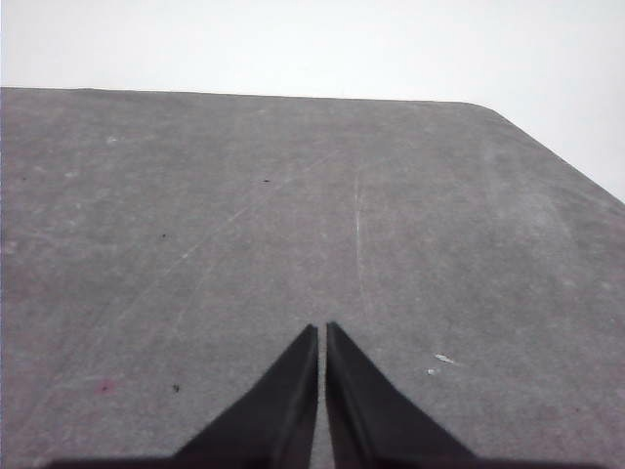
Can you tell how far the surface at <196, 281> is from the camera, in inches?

12.4 inches

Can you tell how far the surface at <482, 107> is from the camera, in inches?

29.0 inches

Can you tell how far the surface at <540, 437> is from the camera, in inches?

9.2 inches

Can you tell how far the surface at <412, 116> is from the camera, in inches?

26.2 inches

